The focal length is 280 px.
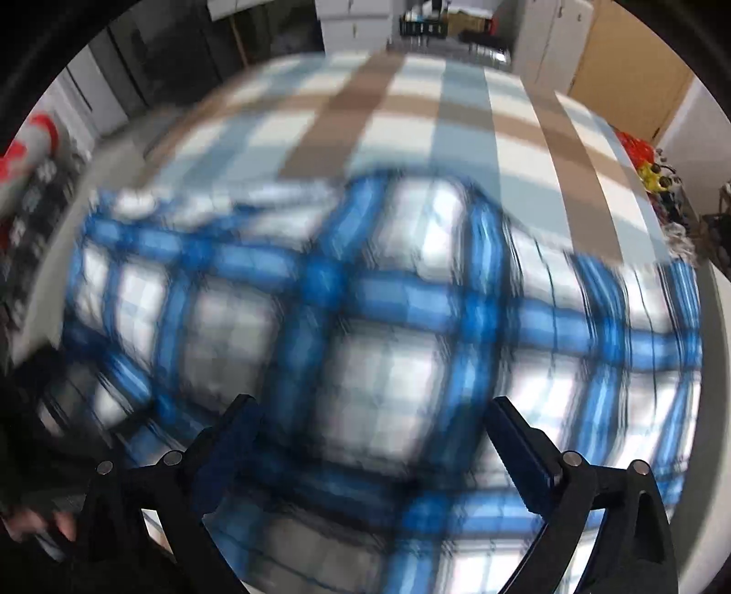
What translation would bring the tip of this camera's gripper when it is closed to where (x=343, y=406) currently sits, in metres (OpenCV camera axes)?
(-0.017, 0.010, 0.010)

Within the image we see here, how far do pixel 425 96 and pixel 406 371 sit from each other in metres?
0.318

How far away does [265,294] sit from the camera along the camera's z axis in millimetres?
160

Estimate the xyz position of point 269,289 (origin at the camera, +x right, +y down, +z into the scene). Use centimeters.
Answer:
(-6.3, -1.5, 16.1)

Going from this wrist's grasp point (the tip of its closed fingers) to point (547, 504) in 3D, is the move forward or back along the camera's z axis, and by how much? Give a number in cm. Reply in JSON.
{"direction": "back", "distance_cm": 7.4}

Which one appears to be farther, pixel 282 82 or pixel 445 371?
pixel 282 82

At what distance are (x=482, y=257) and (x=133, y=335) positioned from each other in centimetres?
25.5

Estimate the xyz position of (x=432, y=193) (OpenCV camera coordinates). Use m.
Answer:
(0.041, -0.085, 0.181)

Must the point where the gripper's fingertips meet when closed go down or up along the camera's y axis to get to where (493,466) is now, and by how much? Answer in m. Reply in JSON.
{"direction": "down", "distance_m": 0.044}

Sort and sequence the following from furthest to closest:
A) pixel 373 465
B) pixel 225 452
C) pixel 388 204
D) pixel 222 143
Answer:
1. pixel 222 143
2. pixel 388 204
3. pixel 373 465
4. pixel 225 452

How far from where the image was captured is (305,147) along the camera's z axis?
0.740ft

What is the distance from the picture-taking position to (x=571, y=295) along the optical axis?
154 millimetres

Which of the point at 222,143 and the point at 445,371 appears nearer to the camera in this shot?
the point at 445,371

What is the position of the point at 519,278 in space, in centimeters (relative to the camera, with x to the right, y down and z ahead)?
(9.1, -2.3, 15.8)

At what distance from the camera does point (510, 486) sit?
12.0 cm

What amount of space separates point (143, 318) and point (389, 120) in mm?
288

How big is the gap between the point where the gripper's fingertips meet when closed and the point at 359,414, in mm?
19

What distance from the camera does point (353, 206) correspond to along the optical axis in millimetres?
179

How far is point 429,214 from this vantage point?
0.571ft

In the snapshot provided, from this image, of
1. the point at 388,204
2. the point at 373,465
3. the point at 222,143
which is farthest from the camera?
the point at 222,143

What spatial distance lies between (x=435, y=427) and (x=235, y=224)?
0.190m

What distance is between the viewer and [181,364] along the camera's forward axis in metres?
0.149

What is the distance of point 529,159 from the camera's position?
0.699 feet

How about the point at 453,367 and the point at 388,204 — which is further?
the point at 388,204

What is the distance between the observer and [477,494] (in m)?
0.120

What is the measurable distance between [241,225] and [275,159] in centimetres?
8.7

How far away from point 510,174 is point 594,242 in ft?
0.310
